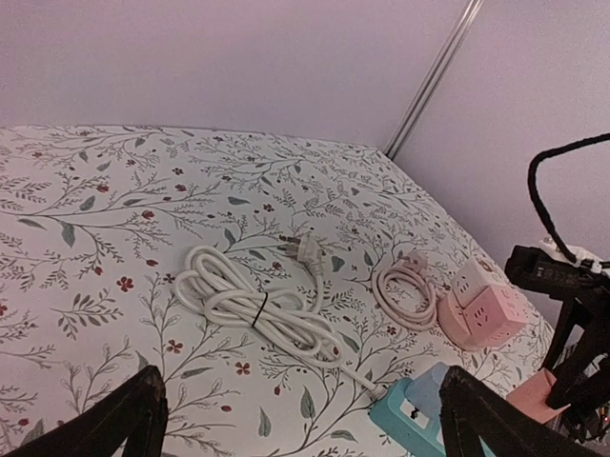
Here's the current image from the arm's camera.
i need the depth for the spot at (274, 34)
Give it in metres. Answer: 0.509 m
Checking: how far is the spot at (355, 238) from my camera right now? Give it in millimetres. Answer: 495 mm
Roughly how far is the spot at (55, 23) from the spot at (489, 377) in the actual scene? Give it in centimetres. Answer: 78.1 cm
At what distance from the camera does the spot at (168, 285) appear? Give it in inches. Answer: 11.7 in
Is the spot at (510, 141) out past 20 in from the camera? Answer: yep
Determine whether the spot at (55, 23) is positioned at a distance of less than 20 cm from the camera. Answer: nope
